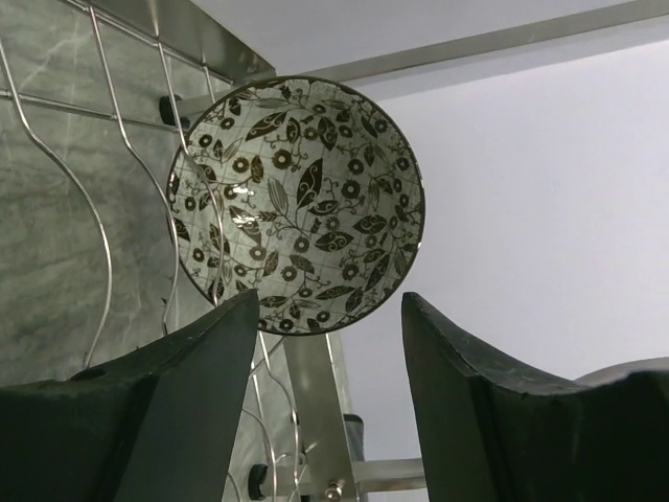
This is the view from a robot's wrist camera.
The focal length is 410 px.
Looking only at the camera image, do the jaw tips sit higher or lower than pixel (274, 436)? Higher
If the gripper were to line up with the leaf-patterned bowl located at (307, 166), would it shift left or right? Left
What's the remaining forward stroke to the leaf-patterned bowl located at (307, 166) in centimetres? 7.7 cm
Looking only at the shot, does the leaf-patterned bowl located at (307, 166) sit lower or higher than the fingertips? Higher
